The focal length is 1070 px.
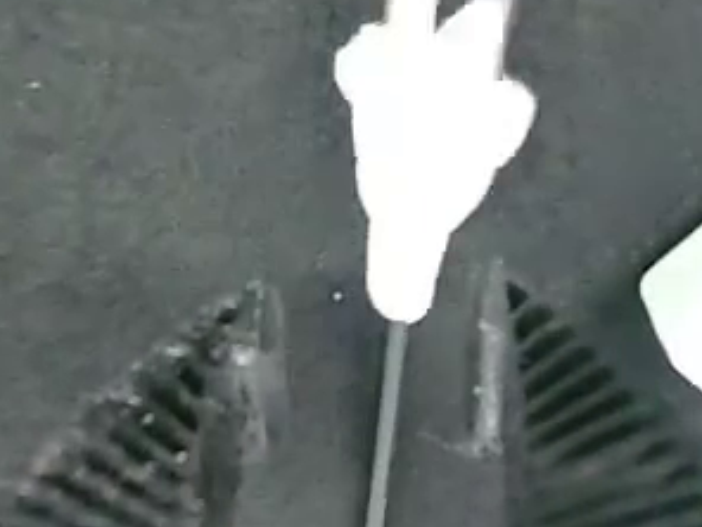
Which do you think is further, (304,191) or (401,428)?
(401,428)

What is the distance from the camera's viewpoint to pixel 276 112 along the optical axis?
155mm

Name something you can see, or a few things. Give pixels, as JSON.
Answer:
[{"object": "white plug", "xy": [432, 136]}]

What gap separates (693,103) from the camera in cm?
15.6

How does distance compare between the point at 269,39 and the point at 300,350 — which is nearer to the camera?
the point at 269,39

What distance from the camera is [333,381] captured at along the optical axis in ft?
0.60

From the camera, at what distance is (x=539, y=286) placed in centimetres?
17.3

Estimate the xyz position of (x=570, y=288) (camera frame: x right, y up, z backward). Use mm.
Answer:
(35, -4, -173)

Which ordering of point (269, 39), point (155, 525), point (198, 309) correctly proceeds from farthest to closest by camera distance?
point (198, 309) > point (269, 39) > point (155, 525)

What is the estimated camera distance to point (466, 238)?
16.8cm

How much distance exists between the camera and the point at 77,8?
146 mm

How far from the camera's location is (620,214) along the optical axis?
0.545ft

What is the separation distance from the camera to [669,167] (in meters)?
0.16

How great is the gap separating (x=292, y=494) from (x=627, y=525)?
110 mm

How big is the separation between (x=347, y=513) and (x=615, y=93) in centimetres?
9.2

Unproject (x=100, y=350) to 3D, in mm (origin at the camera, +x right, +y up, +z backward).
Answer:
(-41, -14, -178)

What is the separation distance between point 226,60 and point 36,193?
0.04 metres

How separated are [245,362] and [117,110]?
0.173ft
